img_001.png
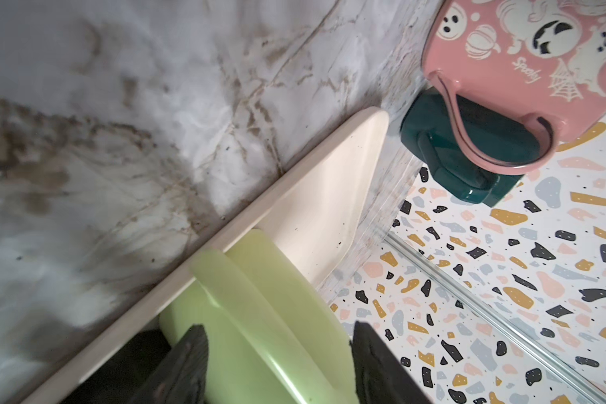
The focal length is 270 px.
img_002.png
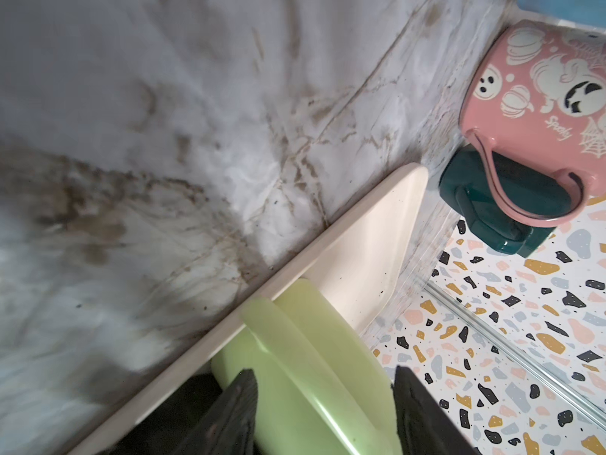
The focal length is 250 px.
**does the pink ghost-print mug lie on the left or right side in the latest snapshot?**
right

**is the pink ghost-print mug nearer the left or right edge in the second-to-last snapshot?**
right

